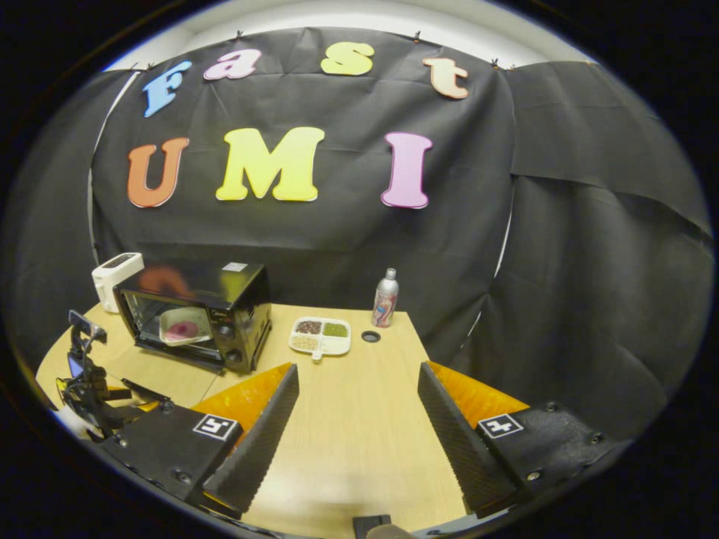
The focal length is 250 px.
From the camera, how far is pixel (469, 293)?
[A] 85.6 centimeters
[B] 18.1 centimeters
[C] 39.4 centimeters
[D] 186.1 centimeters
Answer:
A
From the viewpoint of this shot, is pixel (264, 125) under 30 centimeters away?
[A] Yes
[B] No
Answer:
B
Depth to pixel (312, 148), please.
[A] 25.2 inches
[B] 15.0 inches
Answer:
A
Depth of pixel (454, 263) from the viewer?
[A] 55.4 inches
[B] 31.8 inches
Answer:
B
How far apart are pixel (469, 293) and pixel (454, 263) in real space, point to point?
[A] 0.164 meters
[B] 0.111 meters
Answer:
A
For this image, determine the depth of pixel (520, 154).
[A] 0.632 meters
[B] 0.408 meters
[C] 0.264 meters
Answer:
A
